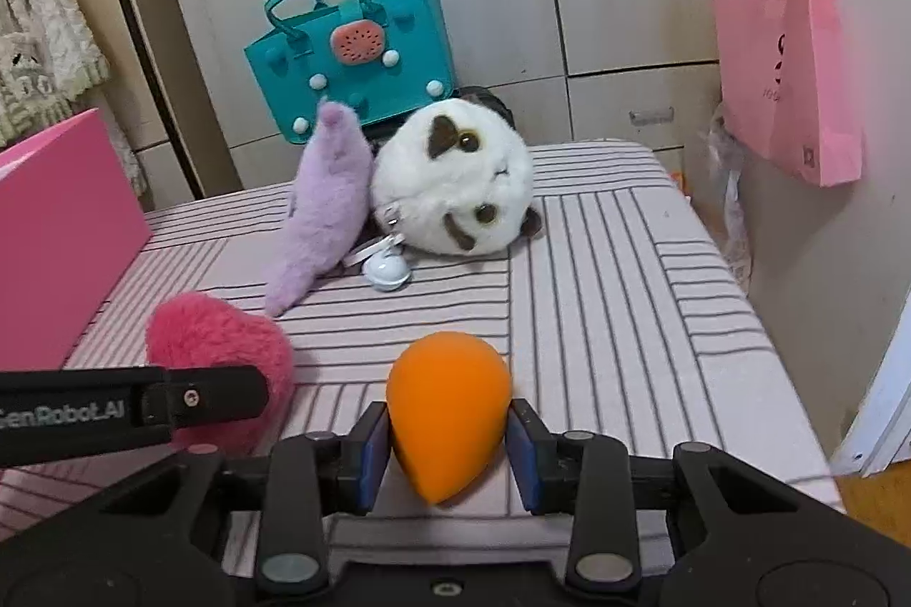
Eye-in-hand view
The purple plush seen at (332,182): how wide? I need it in centimetres. Leave out the unit. -> 3.4
So which is further, the orange egg-shaped sponge or the purple plush seen at (332,182)? -> purple plush
To pick up the white round plush seen at (459,199), how wide is it across? I need it in centimetres. Leave out the unit. -> 7.2
How far is the orange egg-shaped sponge seen at (447,389) from the white round plush seen at (459,199)? I need it in centimetres. Leave out the unit. -> 11.0
Say the depth of the white round plush seen at (459,199). I need it in centimetres. Leave out the unit. -> 22.4
